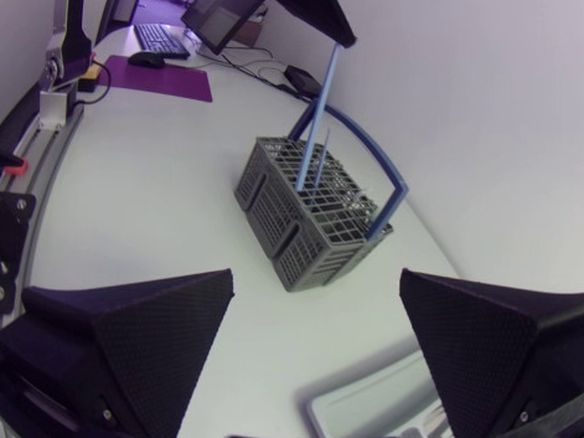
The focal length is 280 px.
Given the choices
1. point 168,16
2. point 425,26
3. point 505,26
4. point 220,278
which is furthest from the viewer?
point 168,16

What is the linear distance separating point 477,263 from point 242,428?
676 mm

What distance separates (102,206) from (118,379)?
15.25 inches

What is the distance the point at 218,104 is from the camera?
71.3 cm

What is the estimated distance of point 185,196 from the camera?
17.16 inches

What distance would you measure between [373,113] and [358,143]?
0.415ft

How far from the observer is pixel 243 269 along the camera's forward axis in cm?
39.4

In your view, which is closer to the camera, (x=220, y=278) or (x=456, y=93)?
(x=220, y=278)

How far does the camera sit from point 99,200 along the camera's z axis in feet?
1.140

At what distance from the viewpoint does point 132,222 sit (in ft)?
1.163

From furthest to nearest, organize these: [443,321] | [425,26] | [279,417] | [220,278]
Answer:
[425,26] > [279,417] > [220,278] > [443,321]

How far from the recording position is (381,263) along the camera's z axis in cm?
54.4

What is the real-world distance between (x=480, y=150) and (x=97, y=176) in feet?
2.823

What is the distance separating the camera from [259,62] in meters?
1.211

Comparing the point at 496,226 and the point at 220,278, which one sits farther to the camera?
the point at 496,226

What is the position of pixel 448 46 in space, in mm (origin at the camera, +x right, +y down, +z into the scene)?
(483, -545, 667)

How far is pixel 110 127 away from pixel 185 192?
0.233 m

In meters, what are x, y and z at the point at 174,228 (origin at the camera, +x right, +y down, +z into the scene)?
(-0.171, 0.016, 0.385)

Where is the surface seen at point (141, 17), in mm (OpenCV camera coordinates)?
(-2279, -2828, 2880)

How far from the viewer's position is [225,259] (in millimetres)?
391

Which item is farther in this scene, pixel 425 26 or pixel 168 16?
pixel 168 16

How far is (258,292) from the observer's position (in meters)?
0.380

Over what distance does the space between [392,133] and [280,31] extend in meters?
1.337
